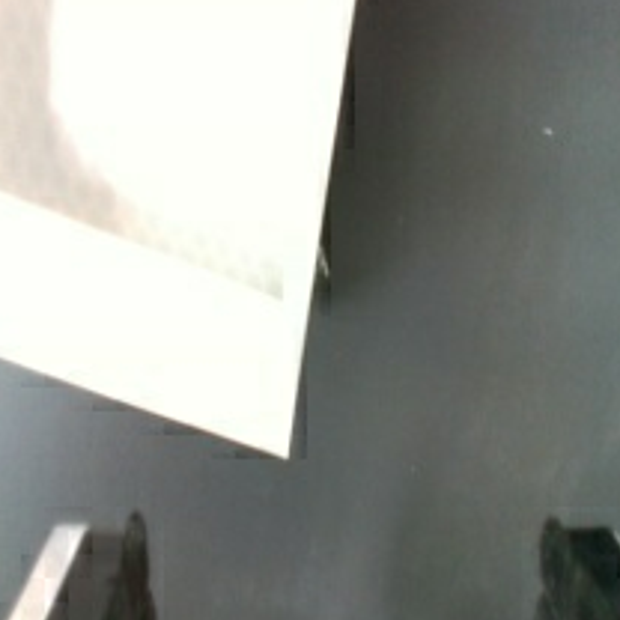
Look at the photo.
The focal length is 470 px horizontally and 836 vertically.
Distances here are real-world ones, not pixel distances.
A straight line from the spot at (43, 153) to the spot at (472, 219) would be 4.9 inches long.
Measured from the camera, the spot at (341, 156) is 5.4 inches away.
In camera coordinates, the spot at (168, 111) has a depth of 5.3 inches.
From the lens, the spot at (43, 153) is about 5.4 inches away.
